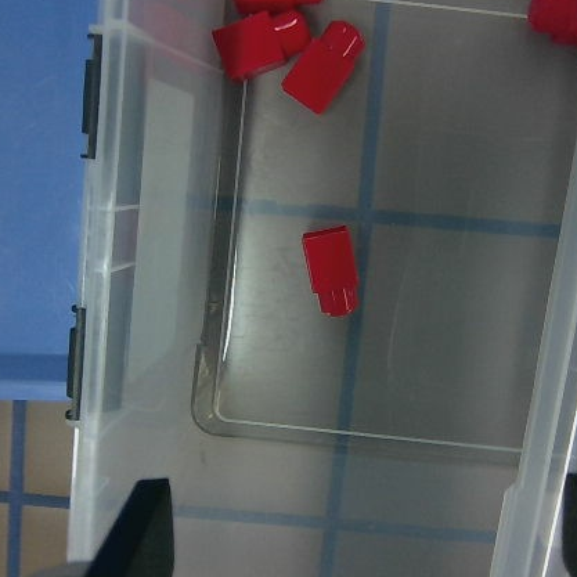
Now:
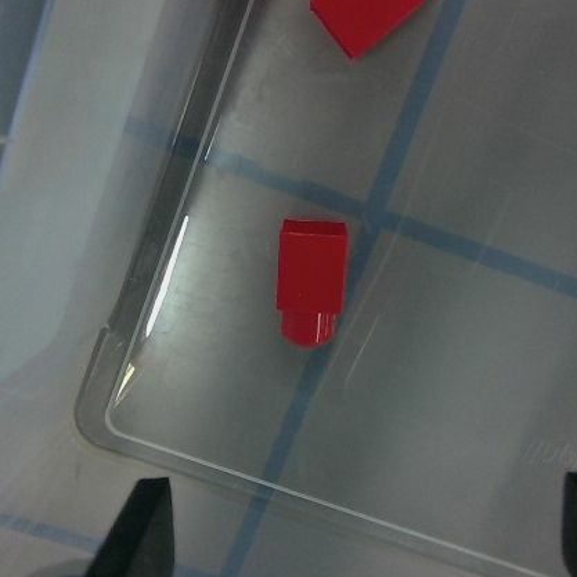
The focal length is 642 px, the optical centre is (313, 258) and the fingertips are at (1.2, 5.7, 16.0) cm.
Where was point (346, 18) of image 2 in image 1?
[307, 91]
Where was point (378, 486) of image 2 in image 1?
[423, 414]
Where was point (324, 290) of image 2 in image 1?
[342, 271]
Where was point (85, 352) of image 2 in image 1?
[190, 361]
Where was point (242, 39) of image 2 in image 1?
[244, 122]
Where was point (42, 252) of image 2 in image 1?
[160, 277]
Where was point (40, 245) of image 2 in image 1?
[159, 272]
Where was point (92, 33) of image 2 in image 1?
[162, 141]
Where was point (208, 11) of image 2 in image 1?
[218, 111]
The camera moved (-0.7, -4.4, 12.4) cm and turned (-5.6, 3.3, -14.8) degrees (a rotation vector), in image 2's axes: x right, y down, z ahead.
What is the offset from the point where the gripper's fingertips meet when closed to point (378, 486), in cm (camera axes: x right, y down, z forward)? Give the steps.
Match in image 1: (423, 414)
Lens distortion: small
Without the rotation = (423, 414) rotated by (5.6, -3.3, 14.8) degrees = (350, 366)
Parallax in y = 366 - 486 = -120 px
Pixels from centre = 366 - 258 = 108 px
Depth = (focal length · move down - pixels from centre · move ahead) / parallax = (642 · (-4.4) - 108 · 12.4) / (-120) = (-2824.8 - 1339.2) / (-120) = -4164 / (-120) = 34.7 cm
Right of the camera = (x - centre x) · depth / focal length = (378 - 313) · 34.7 / 642 = 3.5 cm
Down from the camera = (y - centre y) · depth / focal length = (486 - 258) · 34.7 / 642 = 12.3 cm
Offset = (right, down, depth) - fingertips = (3.5, 12.3, 34.7) - (1.2, 5.7, 16.0) = (2.3, 6.6, 18.7) cm
Between the fingers? no
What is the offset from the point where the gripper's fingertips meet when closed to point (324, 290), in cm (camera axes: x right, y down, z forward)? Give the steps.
Match in image 1: (342, 271)
Lens distortion: small
Without the rotation = (342, 271) rotated by (5.6, -3.3, 14.8) degrees = (309, 211)
Parallax in y = 211 - 290 = -79 px
Pixels from centre = 211 - 258 = -47 px
Depth = (focal length · move down - pixels from centre · move ahead) / parallax = (642 · (-4.4) - (-47) · 12.4) / (-79) = (-2824.8 - (-582.8)) / (-79) = -2242 / (-79) = 28.4 cm
Right of the camera = (x - centre x) · depth / focal length = (324 - 313) · 28.4 / 642 = 0.5 cm
Down from the camera = (y - centre y) · depth / focal length = (290 - 258) · 28.4 / 642 = 1.4 cm
Offset = (right, down, depth) - fingertips = (0.5, 1.4, 28.4) - (1.2, 5.7, 16.0) = (-0.7, -4.3, 12.4) cm
Between the fingers? no
